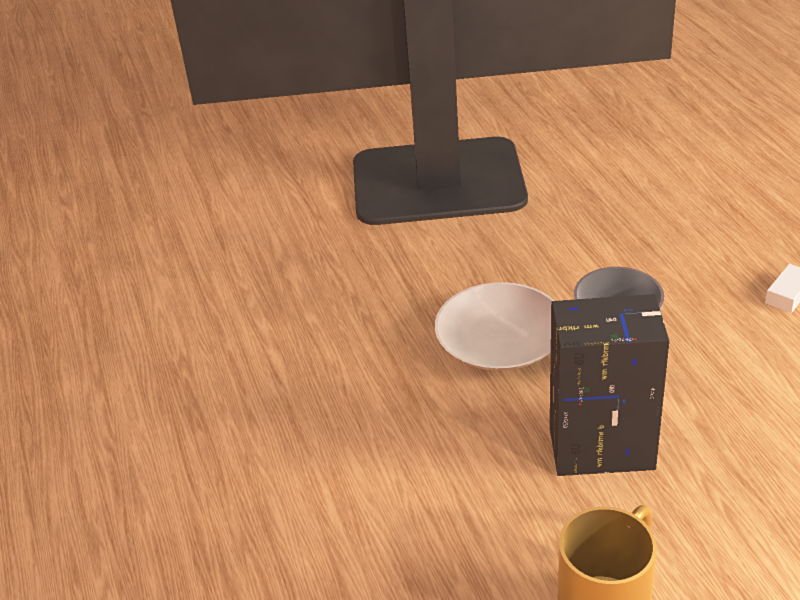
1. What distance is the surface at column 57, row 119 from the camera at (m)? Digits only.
1.69
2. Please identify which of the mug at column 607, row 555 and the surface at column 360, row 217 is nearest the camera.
mug at column 607, row 555
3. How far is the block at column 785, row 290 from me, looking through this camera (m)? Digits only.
1.24
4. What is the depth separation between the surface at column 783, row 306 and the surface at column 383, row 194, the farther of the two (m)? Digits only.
0.22
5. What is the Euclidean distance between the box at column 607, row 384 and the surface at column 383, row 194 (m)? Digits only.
0.54
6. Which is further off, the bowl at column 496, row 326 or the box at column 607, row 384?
bowl
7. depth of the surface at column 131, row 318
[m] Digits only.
1.32
